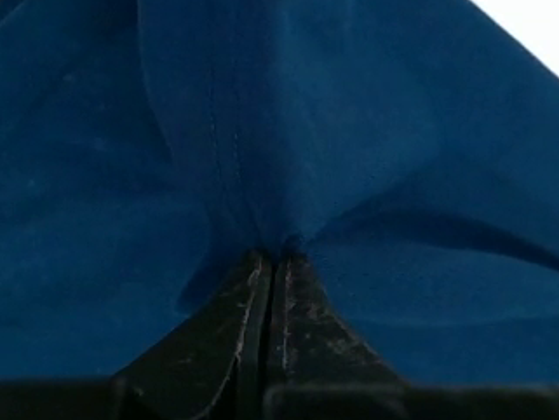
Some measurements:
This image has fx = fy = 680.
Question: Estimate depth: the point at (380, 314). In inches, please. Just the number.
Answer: 10

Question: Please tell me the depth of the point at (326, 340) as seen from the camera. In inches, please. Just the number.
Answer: 4

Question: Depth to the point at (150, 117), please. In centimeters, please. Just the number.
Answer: 23

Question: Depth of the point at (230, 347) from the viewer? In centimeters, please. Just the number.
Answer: 9

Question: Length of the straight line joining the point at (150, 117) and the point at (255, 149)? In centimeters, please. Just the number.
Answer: 5

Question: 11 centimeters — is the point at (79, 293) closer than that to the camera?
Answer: no

